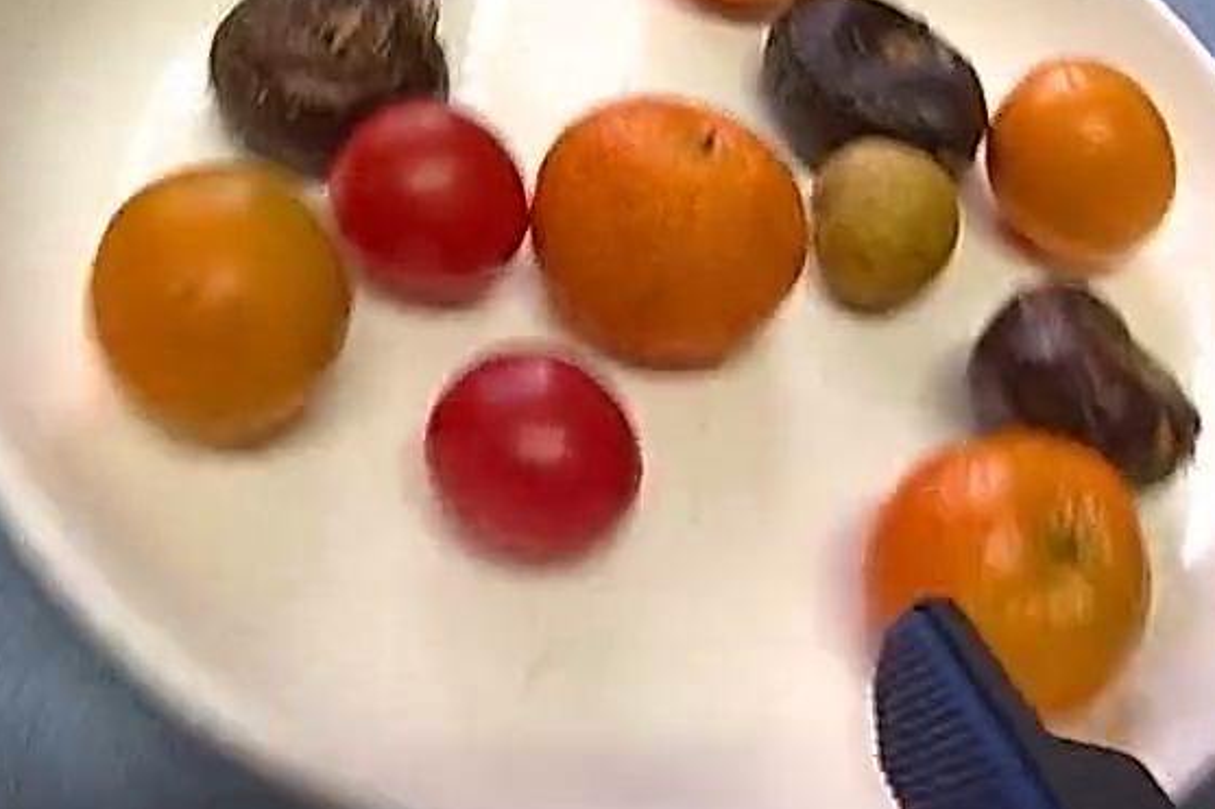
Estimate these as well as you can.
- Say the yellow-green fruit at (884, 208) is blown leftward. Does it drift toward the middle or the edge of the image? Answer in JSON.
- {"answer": "the middle"}
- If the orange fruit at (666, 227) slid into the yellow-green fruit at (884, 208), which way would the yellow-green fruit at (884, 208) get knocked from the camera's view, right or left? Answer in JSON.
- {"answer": "right"}
